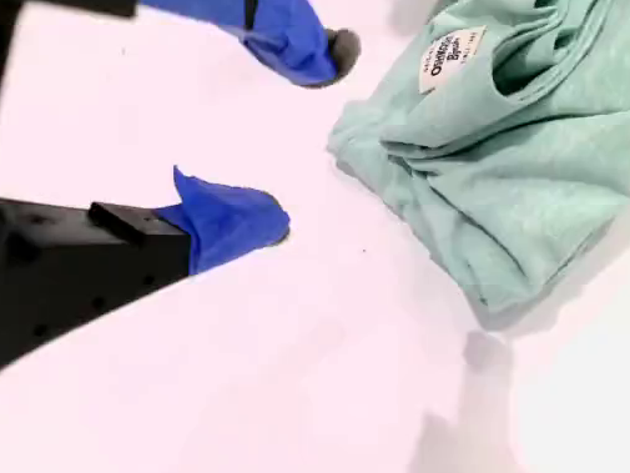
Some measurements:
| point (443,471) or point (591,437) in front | point (591,437) |
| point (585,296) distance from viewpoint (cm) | 16.3 |
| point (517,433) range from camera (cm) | 16.0 |
